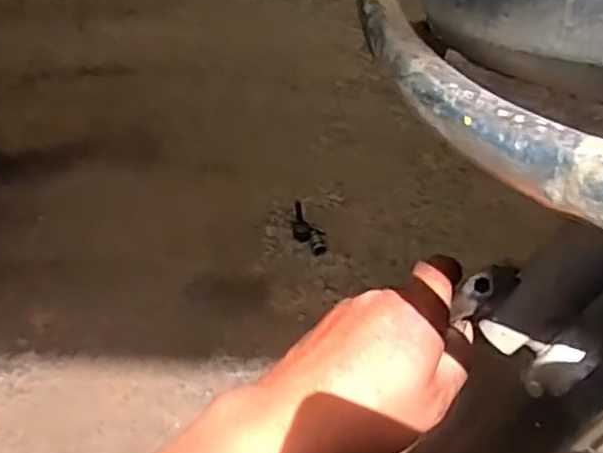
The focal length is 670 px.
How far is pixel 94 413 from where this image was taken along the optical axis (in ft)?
2.743

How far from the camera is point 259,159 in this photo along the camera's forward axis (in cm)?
117.5

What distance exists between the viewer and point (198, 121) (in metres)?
1.149

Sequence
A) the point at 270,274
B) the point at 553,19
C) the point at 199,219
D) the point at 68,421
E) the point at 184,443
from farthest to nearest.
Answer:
1. the point at 199,219
2. the point at 270,274
3. the point at 68,421
4. the point at 184,443
5. the point at 553,19

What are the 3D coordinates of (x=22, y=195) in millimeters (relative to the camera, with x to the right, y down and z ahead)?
(-516, -57, 1249)

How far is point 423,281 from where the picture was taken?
0.375m

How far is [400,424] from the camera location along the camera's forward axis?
331 mm

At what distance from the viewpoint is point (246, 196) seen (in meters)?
1.166

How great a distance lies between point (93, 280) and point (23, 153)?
0.389 meters

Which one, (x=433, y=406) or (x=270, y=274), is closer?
(x=433, y=406)

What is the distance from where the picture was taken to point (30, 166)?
128.8 centimetres

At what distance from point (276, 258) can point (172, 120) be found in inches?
12.54

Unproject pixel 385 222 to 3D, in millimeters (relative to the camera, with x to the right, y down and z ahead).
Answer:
(131, -6, 1051)

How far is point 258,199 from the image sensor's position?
1.168m

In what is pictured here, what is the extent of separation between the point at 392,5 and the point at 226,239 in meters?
0.941

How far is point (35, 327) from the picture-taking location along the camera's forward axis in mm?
955

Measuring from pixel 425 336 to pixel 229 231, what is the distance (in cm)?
83.8

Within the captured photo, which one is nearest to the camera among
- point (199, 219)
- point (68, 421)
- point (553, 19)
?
point (553, 19)

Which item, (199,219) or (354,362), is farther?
(199,219)

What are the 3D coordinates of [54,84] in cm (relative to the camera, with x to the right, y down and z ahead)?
(-52.6, -30.2, 144.0)

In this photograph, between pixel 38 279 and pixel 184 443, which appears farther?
pixel 38 279

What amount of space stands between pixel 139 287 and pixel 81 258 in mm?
103

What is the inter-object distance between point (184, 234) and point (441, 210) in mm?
426
